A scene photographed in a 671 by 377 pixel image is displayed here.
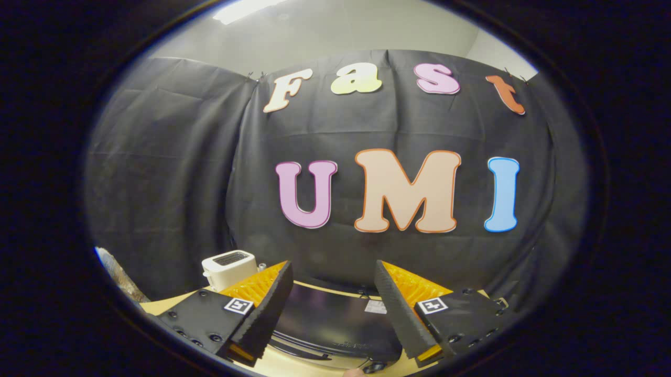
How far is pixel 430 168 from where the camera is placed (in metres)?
0.486

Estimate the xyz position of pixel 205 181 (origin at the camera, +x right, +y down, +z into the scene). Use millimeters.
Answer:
(-648, -74, 644)

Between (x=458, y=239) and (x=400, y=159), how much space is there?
36.8cm

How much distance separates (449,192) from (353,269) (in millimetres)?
472

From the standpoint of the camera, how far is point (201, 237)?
0.608 metres

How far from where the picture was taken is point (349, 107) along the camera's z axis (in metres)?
0.585

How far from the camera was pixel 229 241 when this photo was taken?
2.544ft

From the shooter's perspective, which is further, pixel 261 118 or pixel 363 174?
pixel 261 118

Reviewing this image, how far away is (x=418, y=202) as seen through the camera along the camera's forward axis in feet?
1.664

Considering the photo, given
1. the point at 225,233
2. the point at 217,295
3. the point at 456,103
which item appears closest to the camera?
the point at 217,295

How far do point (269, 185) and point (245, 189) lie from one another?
0.485 feet

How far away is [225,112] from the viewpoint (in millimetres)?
711

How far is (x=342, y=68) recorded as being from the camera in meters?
0.604

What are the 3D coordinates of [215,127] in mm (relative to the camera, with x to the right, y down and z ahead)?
(-663, -417, 675)

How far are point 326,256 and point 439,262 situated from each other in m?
0.430

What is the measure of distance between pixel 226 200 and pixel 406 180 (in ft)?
2.749

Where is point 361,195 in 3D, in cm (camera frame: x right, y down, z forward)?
(7.6, -0.1, 57.7)

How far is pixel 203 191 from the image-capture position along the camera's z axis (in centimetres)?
63.5

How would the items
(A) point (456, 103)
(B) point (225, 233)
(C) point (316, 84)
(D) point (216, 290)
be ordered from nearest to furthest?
(D) point (216, 290)
(A) point (456, 103)
(C) point (316, 84)
(B) point (225, 233)

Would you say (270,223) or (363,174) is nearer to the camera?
(363,174)

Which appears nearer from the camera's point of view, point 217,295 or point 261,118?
point 217,295

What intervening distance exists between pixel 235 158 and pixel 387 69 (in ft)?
2.921

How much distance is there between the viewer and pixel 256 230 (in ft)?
2.472
